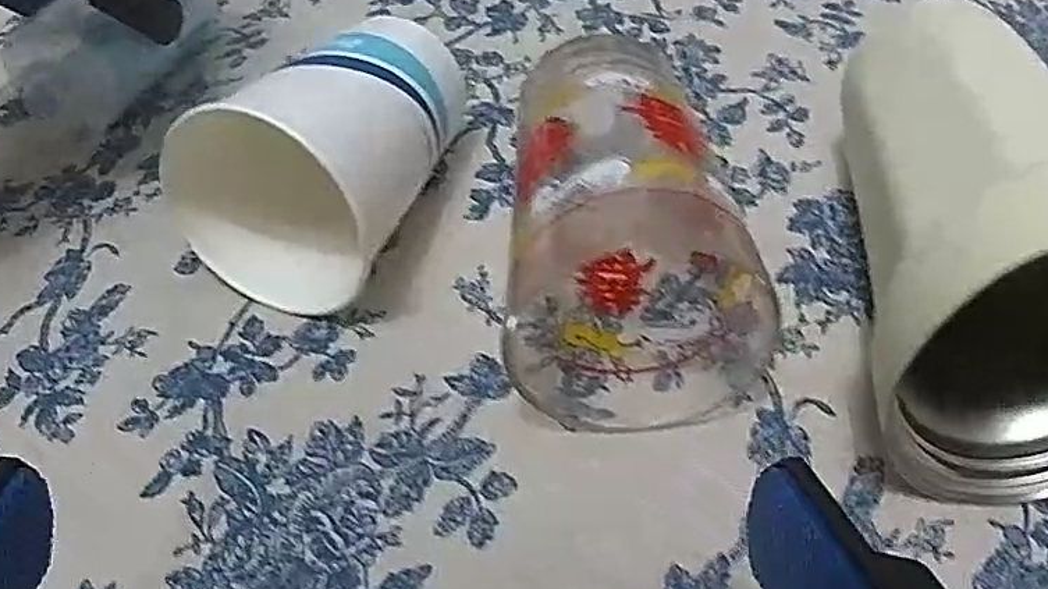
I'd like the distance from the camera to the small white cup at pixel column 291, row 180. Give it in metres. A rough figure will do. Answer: 0.23m
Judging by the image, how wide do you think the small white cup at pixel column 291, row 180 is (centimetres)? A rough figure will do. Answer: 6cm
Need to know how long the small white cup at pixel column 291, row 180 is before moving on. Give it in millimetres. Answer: 97mm
